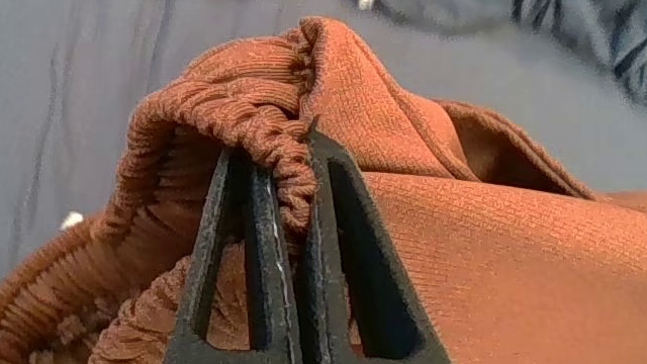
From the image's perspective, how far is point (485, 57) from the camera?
77.9 centimetres

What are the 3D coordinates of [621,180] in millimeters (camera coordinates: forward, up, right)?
(831, 2, 343)

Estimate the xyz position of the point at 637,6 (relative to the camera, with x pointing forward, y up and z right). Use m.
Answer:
(0.859, 0.213, 0.375)

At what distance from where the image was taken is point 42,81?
482 millimetres

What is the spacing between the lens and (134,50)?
53.5 cm

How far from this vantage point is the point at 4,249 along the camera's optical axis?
42.0 centimetres

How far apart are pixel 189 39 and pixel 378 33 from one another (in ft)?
0.714

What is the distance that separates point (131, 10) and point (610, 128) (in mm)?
604

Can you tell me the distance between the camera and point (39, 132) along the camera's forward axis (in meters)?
0.466

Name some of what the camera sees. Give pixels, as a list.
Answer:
- gathered elastic waistband (236, 104)

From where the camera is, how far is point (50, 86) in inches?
19.03

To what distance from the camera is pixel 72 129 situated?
48.0cm

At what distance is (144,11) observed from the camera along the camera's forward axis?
0.555 m
